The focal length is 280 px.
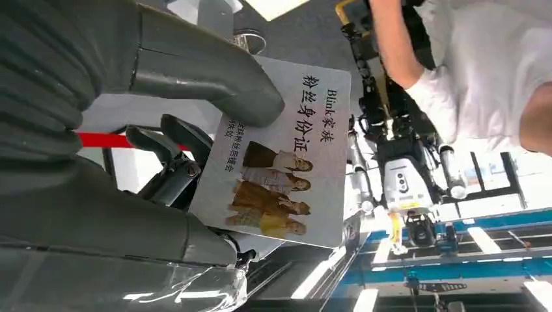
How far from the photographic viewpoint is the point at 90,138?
869 mm

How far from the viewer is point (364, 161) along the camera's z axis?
2.329 metres

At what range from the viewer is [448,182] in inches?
78.66

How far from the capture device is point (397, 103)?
2207mm
